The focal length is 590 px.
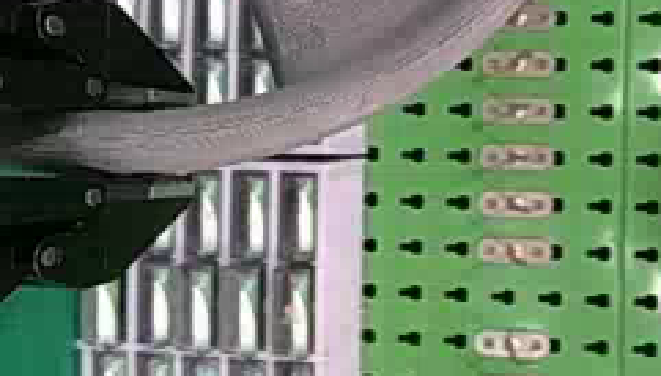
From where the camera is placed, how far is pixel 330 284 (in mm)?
517

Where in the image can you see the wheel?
(327, 102)

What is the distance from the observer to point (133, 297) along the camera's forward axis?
528 millimetres

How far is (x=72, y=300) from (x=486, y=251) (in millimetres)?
374

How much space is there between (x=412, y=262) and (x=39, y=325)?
0.328 m

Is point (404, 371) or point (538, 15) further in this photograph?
point (404, 371)

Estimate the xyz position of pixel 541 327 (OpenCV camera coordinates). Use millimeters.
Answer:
(215, 144, 589)

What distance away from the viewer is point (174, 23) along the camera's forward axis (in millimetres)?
515

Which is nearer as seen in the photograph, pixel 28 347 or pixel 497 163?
pixel 28 347

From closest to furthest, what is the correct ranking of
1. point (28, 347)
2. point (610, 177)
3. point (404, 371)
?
point (28, 347), point (610, 177), point (404, 371)

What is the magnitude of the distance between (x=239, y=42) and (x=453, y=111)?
9.06 inches

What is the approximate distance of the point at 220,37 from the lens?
1.654ft

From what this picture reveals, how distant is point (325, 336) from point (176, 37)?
0.277 meters

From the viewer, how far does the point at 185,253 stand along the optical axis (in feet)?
1.697

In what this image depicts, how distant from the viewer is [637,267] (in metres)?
0.559

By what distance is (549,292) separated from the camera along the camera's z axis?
0.586 metres

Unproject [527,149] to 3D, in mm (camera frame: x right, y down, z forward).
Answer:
(200, -38, 578)

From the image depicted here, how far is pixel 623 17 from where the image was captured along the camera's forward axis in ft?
1.802
